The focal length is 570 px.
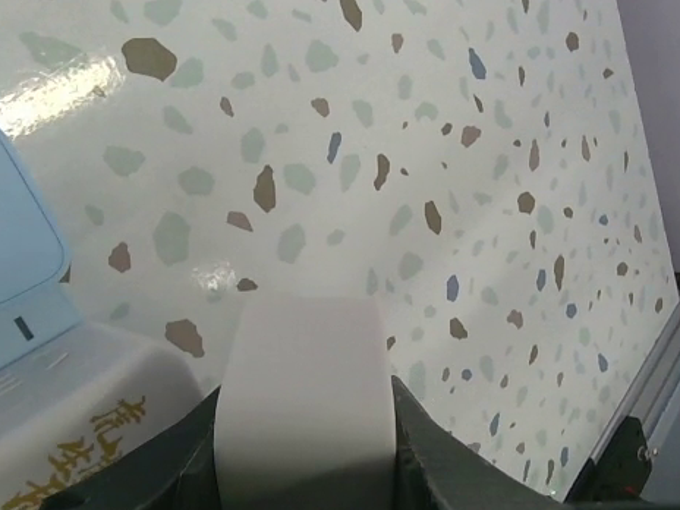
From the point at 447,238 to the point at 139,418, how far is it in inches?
9.45

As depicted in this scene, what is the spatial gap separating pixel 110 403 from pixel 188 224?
0.115 meters

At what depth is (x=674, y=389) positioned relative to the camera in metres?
0.563

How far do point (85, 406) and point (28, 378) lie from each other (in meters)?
0.031

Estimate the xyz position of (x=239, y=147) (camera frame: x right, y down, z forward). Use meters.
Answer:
(-0.043, -0.046, 0.251)

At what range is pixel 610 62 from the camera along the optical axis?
0.473 m

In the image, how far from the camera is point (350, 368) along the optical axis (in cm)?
10.6

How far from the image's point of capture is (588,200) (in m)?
0.452

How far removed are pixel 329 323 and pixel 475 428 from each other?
27.5 cm

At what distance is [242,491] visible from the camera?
3.82 inches

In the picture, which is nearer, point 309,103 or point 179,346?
point 179,346

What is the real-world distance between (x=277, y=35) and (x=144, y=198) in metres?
0.099

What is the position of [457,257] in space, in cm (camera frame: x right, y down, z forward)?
(7.2, 0.2, 34.8)

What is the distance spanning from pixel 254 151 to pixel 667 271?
1.574 feet

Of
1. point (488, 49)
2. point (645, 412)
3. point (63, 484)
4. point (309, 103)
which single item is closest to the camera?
point (63, 484)

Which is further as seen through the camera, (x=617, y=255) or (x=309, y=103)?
(x=617, y=255)

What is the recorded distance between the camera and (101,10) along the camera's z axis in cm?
21.4

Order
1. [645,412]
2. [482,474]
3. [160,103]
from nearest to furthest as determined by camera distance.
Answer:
[482,474] < [160,103] < [645,412]

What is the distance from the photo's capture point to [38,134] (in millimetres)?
200

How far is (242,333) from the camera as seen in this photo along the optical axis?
0.114 metres

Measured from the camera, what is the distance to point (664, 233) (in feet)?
1.816

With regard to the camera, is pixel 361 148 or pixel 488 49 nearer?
pixel 361 148

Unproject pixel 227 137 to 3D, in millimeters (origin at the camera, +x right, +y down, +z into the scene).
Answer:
(-48, -50, 247)
